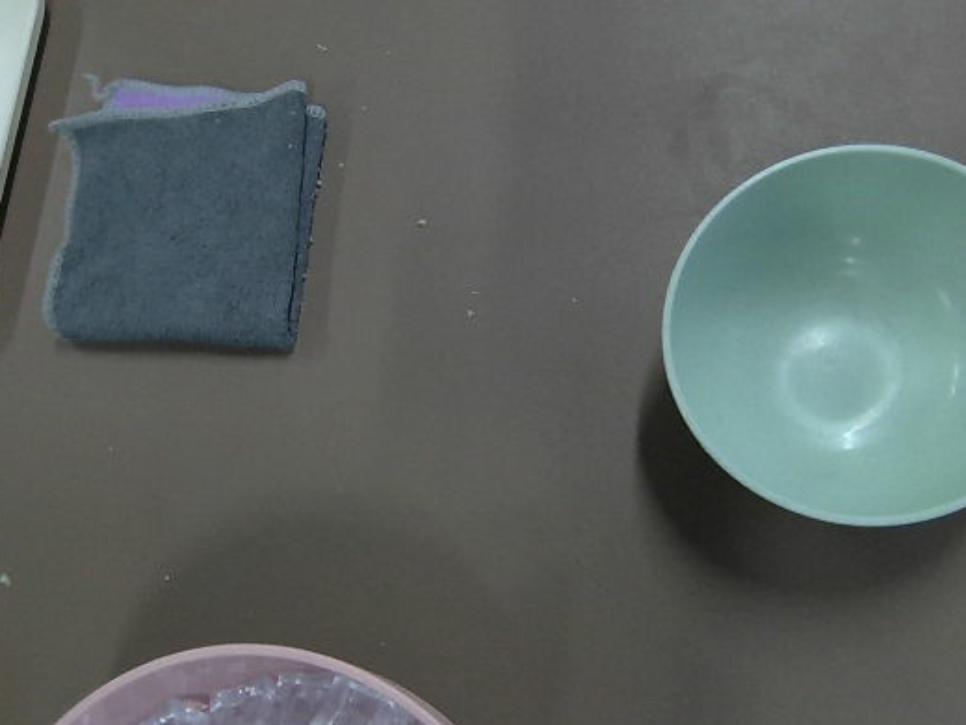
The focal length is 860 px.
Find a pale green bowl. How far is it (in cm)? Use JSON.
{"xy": [872, 329], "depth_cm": 34.3}
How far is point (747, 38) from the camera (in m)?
0.379
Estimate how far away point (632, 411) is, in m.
0.362
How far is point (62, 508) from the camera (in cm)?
40.4
